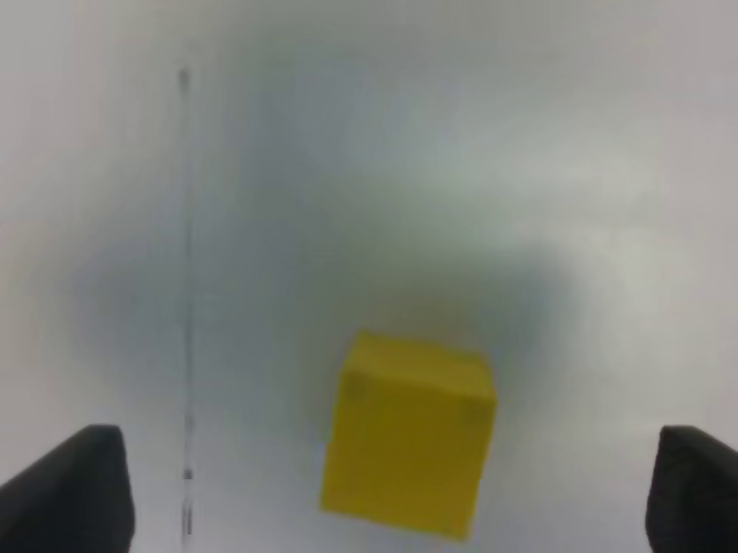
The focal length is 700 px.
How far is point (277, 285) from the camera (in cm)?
21.2
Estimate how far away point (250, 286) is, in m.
0.213
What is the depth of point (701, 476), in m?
0.105
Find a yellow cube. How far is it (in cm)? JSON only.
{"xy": [413, 417], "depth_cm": 18.1}
